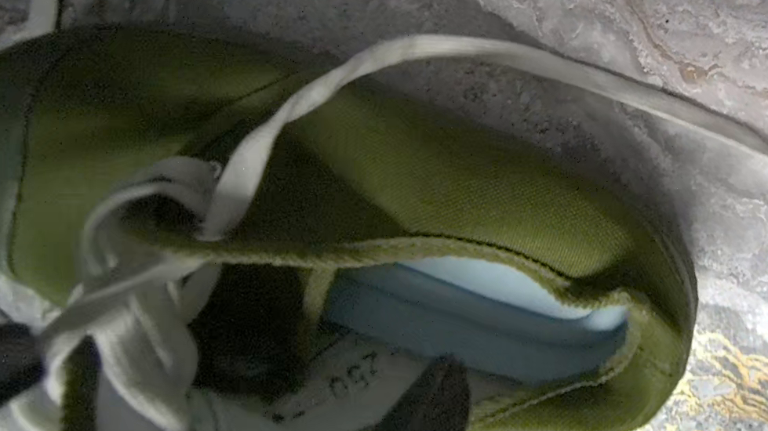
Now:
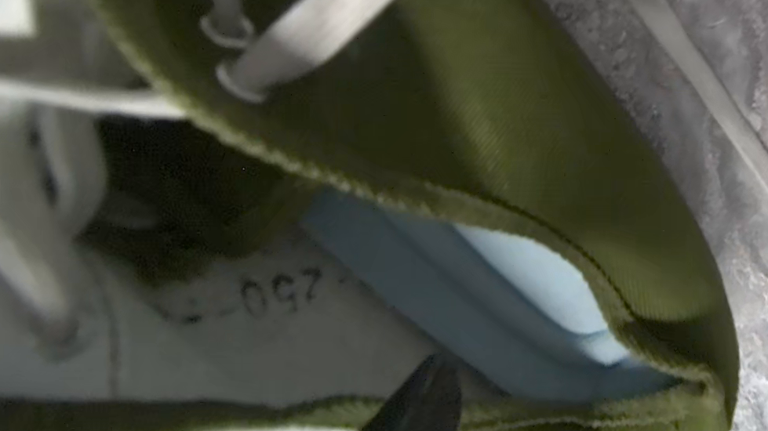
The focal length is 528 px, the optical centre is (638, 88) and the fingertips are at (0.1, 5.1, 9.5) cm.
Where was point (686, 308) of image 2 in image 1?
[607, 254]
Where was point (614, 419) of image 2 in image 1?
[615, 369]
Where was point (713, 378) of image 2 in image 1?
[635, 296]
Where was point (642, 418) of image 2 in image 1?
[628, 357]
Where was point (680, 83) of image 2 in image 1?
[577, 91]
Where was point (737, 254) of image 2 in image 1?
[711, 193]
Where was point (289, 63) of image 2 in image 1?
[233, 207]
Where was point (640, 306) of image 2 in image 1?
[570, 269]
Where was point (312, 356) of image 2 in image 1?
[375, 414]
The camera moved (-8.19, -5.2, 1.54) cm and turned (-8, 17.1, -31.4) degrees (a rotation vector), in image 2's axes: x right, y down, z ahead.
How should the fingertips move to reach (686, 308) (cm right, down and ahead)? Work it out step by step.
In image 1: (607, 254)
Lens distortion: small
With the camera's turn undone = (607, 254) rotated by (8, -17.1, 31.4) degrees = (383, 103)
Disparity in x = 383 − 686 = -303 px
Pixels from centre = 383 − 638 = -255 px
Depth = (focal length × move right − pixels from centre × move ahead) ÷ disparity = (528 × (-8.19) − (-255) × 1.54) ÷ (-303) = (-4324.32 − (-392.7)) ÷ (-303) = -3931.62 ÷ (-303) = 13.0 cm
Right of the camera ≈ 1.2 cm
Down from the camera ≈ 5.1 cm
Offset = (right, down, depth) − fingertips = (1.2, 5.1, 13.0) − (0.1, 5.1, 9.5) = (1.1, 0.0, 3.5) cm
If I closed now, would that point be between the fingertips? no
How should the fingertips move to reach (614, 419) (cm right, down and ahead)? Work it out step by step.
In image 1: (615, 369)
Lens distortion: small
With the camera's turn undone = (615, 369) rotated by (8, -17.1, 31.4) degrees = (330, 208)
Disparity in x = 330 − 614 = -284 px
Pixels from centre = 330 − 638 = -308 px
Depth = (focal length × move right − pixels from centre × move ahead) ÷ disparity = (528 × (-8.19) − (-308) × 1.54) ÷ (-284) = (-4324.32 − (-474.32)) ÷ (-284) = -3850 ÷ (-284) = 13.6 cm
Right of the camera ≈ -0.6 cm
Down from the camera ≈ 8.0 cm
Offset = (right, down, depth) − fingertips = (-0.6, 8.0, 13.6) − (0.1, 5.1, 9.5) = (-0.7, 2.9, 4.1) cm
If I closed now, would that point be between the fingertips? no
